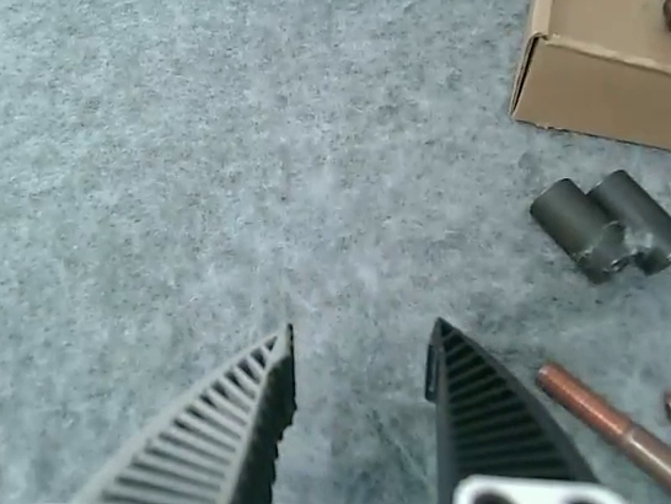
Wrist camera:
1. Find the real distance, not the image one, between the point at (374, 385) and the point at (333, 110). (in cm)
10.1
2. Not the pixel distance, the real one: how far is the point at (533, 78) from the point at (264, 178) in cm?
9.7
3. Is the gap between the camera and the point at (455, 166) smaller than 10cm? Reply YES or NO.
NO
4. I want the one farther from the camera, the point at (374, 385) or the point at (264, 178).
point at (264, 178)
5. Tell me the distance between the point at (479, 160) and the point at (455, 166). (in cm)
0.9
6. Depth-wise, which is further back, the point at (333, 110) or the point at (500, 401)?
point at (333, 110)
